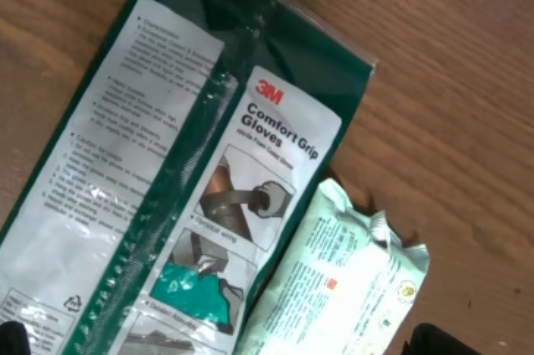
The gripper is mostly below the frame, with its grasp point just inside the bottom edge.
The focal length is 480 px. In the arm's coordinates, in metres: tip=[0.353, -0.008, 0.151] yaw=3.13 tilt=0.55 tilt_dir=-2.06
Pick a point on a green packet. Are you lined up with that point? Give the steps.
Green packet: at (156, 214)
Spot straight below the gripper: (130, 255)
Offset right in the image ≈ 0.012 m
Offset up in the image ≈ 0.020 m
Image right, in the arm's axes = (cos(yaw), sin(yaw)) = (cos(3.13), sin(3.13)) = (-1.000, 0.012)
Image up, in the arm's axes = (-sin(yaw), cos(yaw)) = (-0.012, -1.000)
Move = offset right × image right + offset up × image up = 0.012 × (-1.000, 0.012) + 0.020 × (-0.012, -1.000) = (-0.012, -0.020) m
Target = tip + move = (0.353, -0.008) + (-0.012, -0.020) = (0.341, -0.028) m
Length of the move = √((-0.012)² + (-0.020)²) = 0.023 m
Lined up (within 0.02 m)? 0.023 ≥ 0.02, so no
